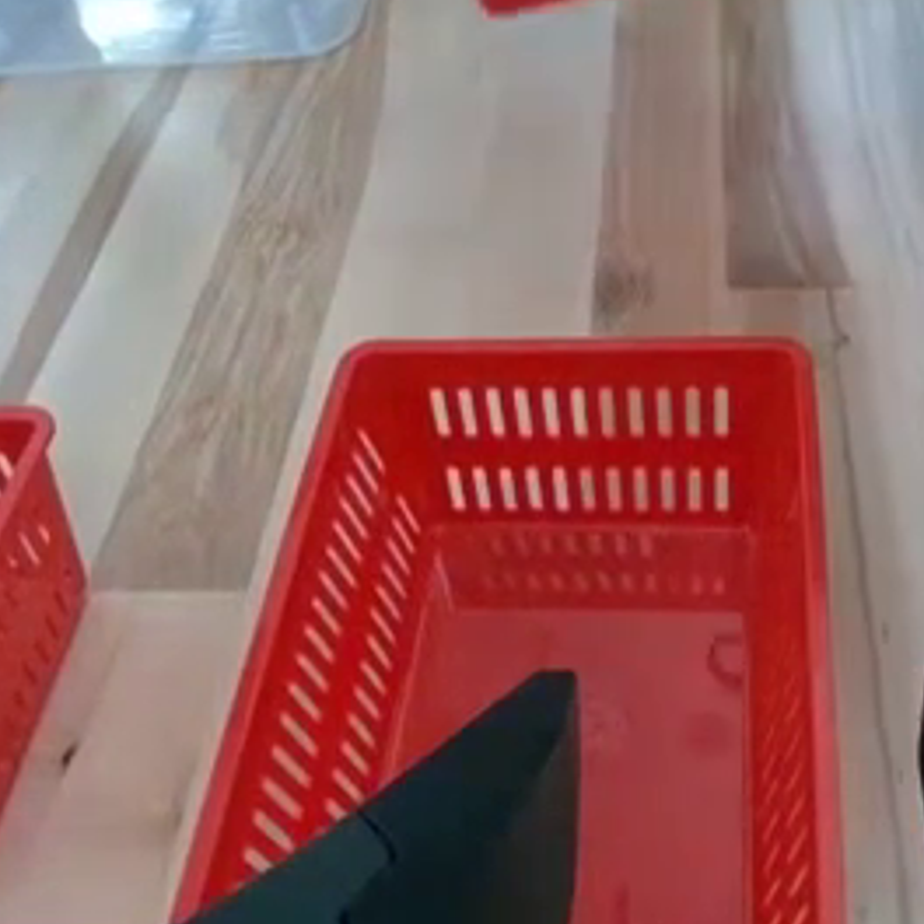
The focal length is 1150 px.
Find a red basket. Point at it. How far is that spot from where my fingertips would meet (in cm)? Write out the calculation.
Where the fingertips would meet: at (746, 724), depth ≈ 10.9 cm
Red basket: at (565, 495), depth ≈ 29.8 cm
Ahead = object depth − fingertip depth = 29.8 − 10.9 = 18.9 cm
Right of the fingertips ≈ -2.9 cm
Down from the fingertips ≈ -2.7 cm
Straight-line distance = √(ahead² + right² + down²) = √(18.9² + (-2.9)² + (-2.7)²) = 19.3 cm
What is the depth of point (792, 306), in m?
0.36
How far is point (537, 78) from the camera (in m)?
0.46
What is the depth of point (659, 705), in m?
0.27
